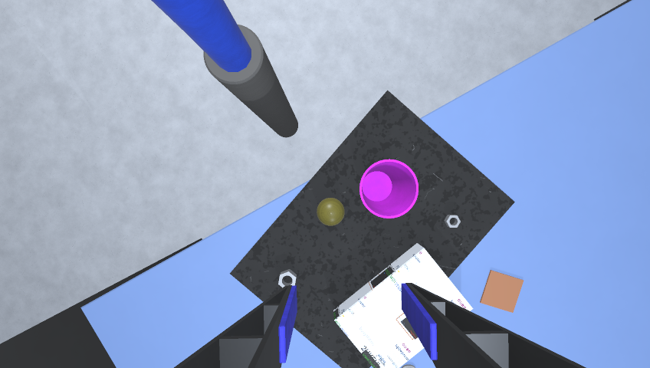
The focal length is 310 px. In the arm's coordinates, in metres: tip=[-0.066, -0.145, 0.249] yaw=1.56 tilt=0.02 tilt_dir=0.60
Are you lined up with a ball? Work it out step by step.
Ball: at (330, 211)
Where the gripper would land: (331, 216)
Offset right in the image ≈ -0.001 m
Offset up in the image ≈ 0.006 m
Image right, in the arm's axes = (cos(yaw), sin(yaw)) = (cos(1.56), sin(1.56)) = (0.011, 1.000)
Image up, in the arm's axes = (-sin(yaw), cos(yaw)) = (-1.000, 0.011)
Move = offset right · image right + offset up · image up = -0.001 · (0.011, 1.000) + 0.006 · (-1.000, 0.011) = (-0.006, -0.001) m
Goal = tip + move = (-0.066, -0.145) + (-0.006, -0.001) = (-0.072, -0.146) m
Distance to move = √((-0.006)² + (-0.001)²) = 0.006 m
Lined up (within 0.02 m)? 0.006 < 0.02, so yes
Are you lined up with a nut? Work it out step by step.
Nut: at (288, 274)
Where the gripper would land: (331, 216)
Offset right in the image ≈ -0.067 m
Offset up in the image ≈ -0.093 m
Image right, in the arm's axes = (cos(yaw), sin(yaw)) = (cos(1.56), sin(1.56)) = (0.011, 1.000)
Image up, in the arm's axes = (-sin(yaw), cos(yaw)) = (-1.000, 0.011)
Move = offset right · image right + offset up · image up = -0.067 · (0.011, 1.000) + (-0.093) · (-1.000, 0.011) = (0.092, -0.068) m
Goal = tip + move = (-0.066, -0.145) + (0.092, -0.068) = (0.026, -0.213) m
Distance to move = √(0.092² + (-0.068)²) = 0.114 m
Lined up (within 0.02 m)? 0.114 ≥ 0.02, so no
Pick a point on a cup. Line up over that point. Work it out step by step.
Cup: at (389, 188)
Where the gripper would land: (331, 216)
Offset right in the image ≈ 0.093 m
Offset up in the image ≈ 0.036 m
Image right, in the arm's axes = (cos(yaw), sin(yaw)) = (cos(1.56), sin(1.56)) = (0.011, 1.000)
Image up, in the arm's axes = (-sin(yaw), cos(yaw)) = (-1.000, 0.011)
Move = offset right · image right + offset up · image up = 0.093 · (0.011, 1.000) + 0.036 · (-1.000, 0.011) = (-0.035, 0.093) m
Goal = tip + move = (-0.066, -0.145) + (-0.035, 0.093) = (-0.101, -0.052) m
Distance to move = √((-0.035)² + 0.093²) = 0.099 m
Lined up to begin with (within 0.02 m)? 0.099 ≥ 0.02, so no
